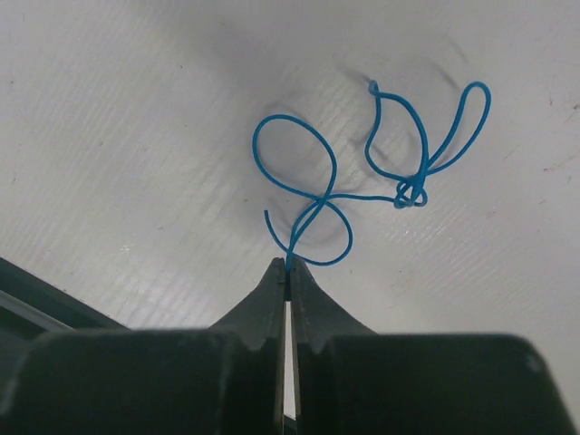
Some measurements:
* **closer one (pixel (543, 323), pixel (270, 73)):** pixel (270, 73)
* **pixel (533, 125) depth estimate:** 164 millimeters
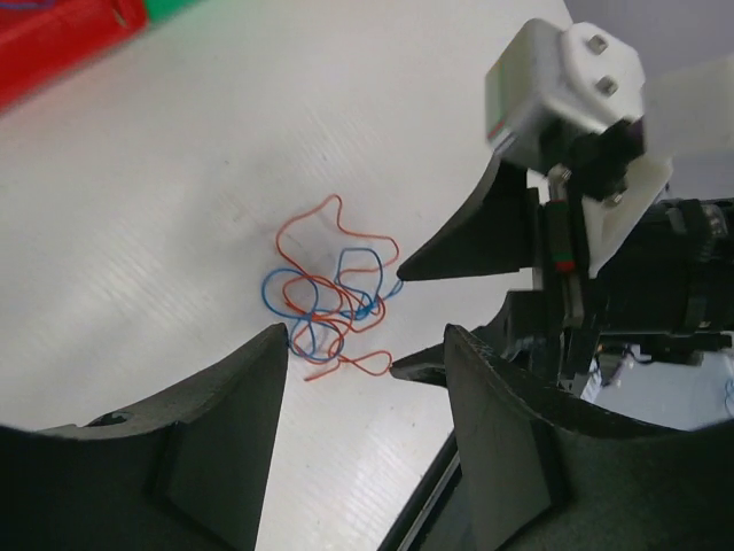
* **closer one (pixel (182, 527), pixel (173, 17)):** pixel (182, 527)
* **pixel (615, 24) depth estimate:** 575 millimeters
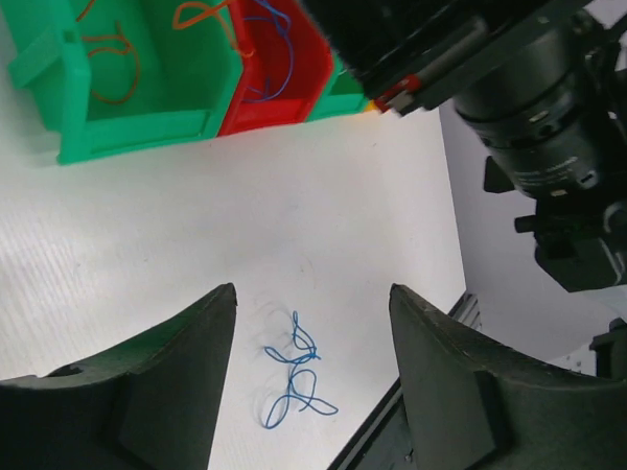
* **closer one (pixel (277, 438), pixel (333, 135)):** pixel (277, 438)
* **pixel (449, 326) depth estimate:** 100 millimeters
